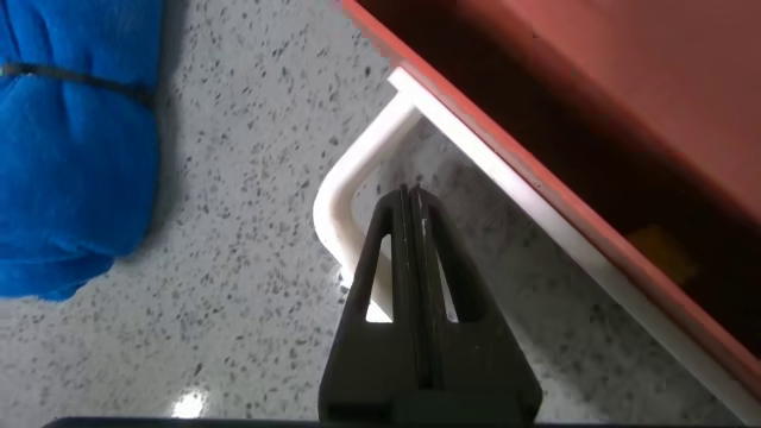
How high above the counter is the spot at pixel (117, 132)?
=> 28 mm.
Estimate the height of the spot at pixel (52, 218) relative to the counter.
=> 50 mm.
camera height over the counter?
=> 150 mm.
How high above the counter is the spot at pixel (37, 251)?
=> 51 mm.
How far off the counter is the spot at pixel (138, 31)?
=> 21 mm.
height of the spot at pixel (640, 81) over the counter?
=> 26 mm.
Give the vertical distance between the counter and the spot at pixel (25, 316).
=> 0 mm.
